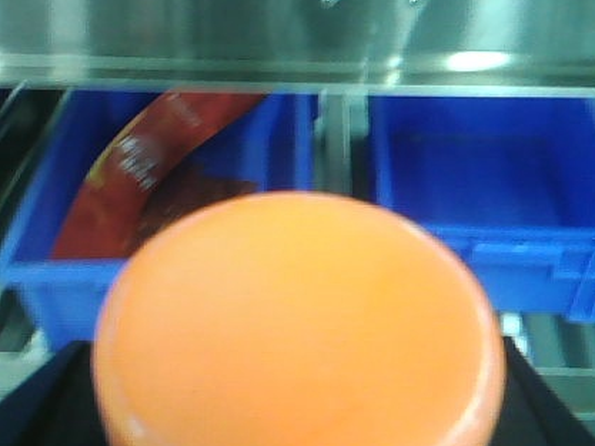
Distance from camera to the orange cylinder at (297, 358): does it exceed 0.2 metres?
No.
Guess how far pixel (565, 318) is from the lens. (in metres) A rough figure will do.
0.97
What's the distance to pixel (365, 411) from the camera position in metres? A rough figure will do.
0.08
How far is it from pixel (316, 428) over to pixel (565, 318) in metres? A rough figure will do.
0.96
